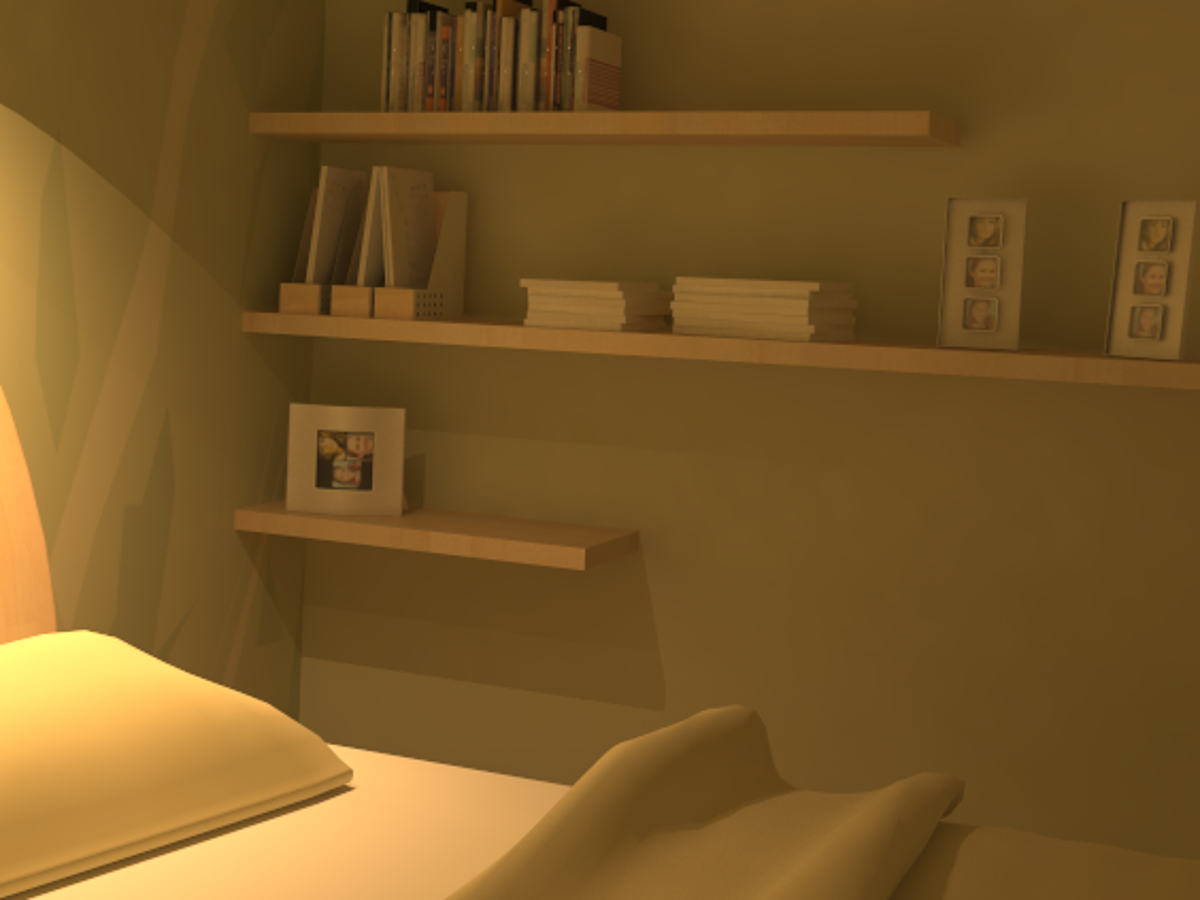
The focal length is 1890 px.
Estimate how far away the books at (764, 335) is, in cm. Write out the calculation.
Edges: (673, 330), (855, 337)
Real size ≈ 33.3 cm
Size in the image = √((855 - 673)² + (337 - 330)²) = 182 px
Distance = focal length × real size / size in the image = 1890 × 33.3 / 182 = 345.8 cm
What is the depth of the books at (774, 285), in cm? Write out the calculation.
Edges: (675, 283), (850, 290)
Real size ≈ 32.1 cm
Size in the image = √((850 - 675)² + (290 - 283)²) = 175 px
Distance = focal length × real size / size in the image = 1890 × 32.1 / 175 = 346.7 cm
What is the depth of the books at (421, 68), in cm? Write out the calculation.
Edges: (422, 12), (420, 111)
Real size ≈ 19.6 cm
Size in the image = √((422 - 420)² + (111 - 12)²) = 99 px
Distance = focal length × real size / size in the image = 1890 × 19.6 / 99 = 374.2 cm
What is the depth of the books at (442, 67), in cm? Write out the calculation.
Edges: (442, 11), (439, 111)
Real size ≈ 19.9 cm
Size in the image = √((442 - 439)² + (111 - 11)²) = 100 px
Distance = focal length × real size / size in the image = 1890 × 19.9 / 100 = 376.1 cm
